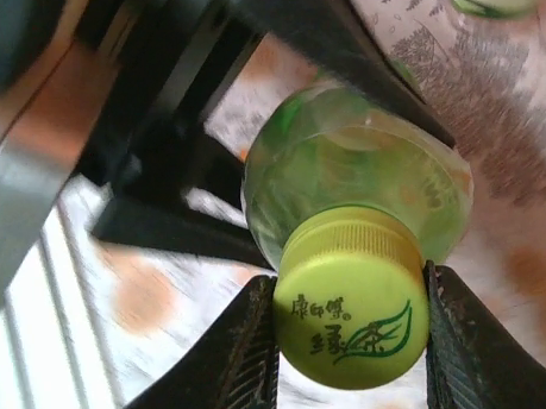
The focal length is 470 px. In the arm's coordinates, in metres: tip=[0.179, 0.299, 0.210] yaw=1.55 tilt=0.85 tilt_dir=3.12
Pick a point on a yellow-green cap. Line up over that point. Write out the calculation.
Yellow-green cap: at (349, 301)
Going straight down, the gripper lands at: (349, 314)
Gap right in the image ≈ 0.000 m
Gap up in the image ≈ -0.002 m
Image right, in the arm's axes = (cos(yaw), sin(yaw)) = (cos(1.55), sin(1.55)) = (0.021, 1.000)
Image up, in the arm's axes = (-sin(yaw), cos(yaw)) = (-1.000, 0.021)
Move = gap right × image right + gap up × image up = 0.000 × (0.021, 1.000) + (-0.002) × (-1.000, 0.021) = (0.002, 0.000) m
Target = tip + move = (0.179, 0.299) + (0.002, 0.000) = (0.181, 0.299) m
Distance to move = √(0.002² + 0.000²) = 0.002 m
Lined up already (within 0.02 m)? 0.002 < 0.02, so yes
